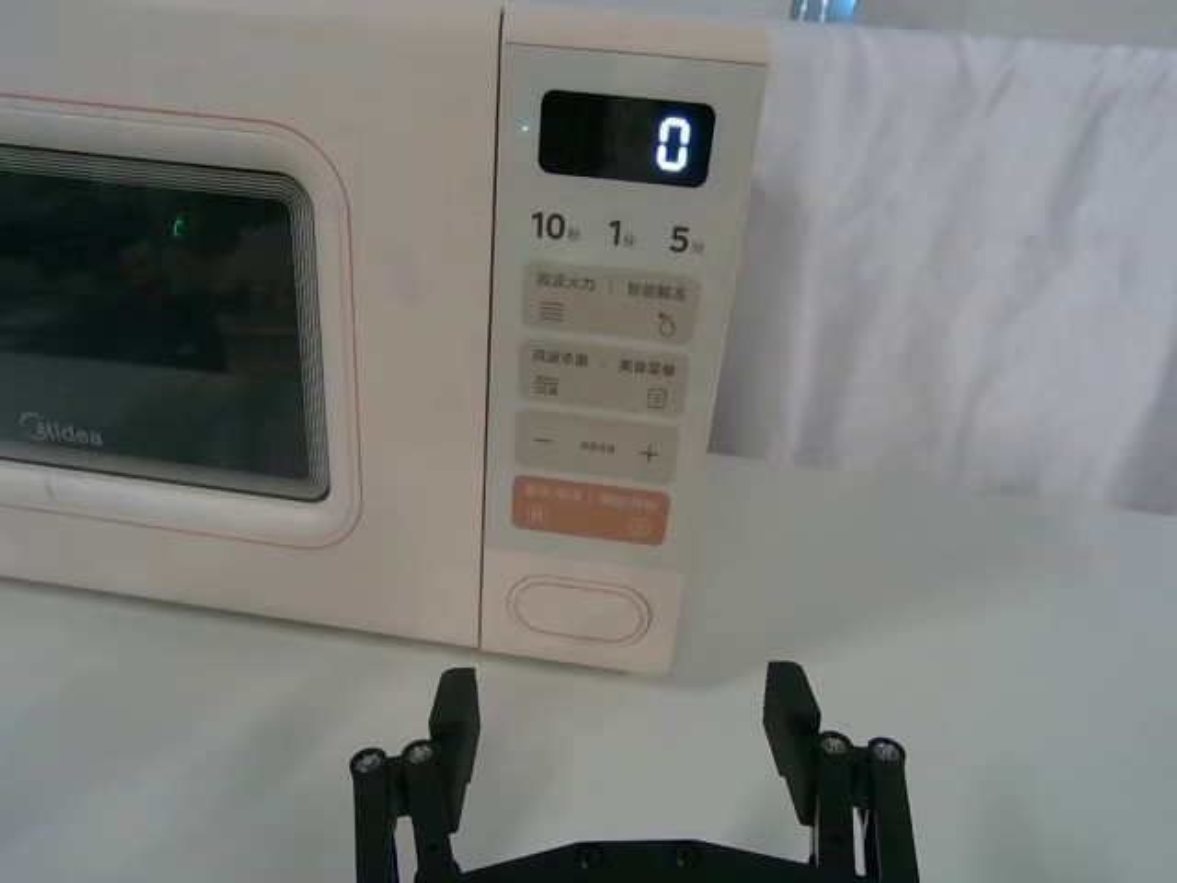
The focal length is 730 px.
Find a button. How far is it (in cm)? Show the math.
Position in the image: (548, 606)
Edge pixels: (507, 599), (649, 619)
Size in pixels = sqrt((649 - 507)^2 + (619 - 599)^2) = 143 px
Physical size: about 5.8 cm
Distance from the camera = focal length * physical size / size in pixels = 730 * 5.8 / 143 = 29.6 cm
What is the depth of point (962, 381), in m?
0.581
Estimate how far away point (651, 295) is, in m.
0.239
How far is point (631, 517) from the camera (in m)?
0.273
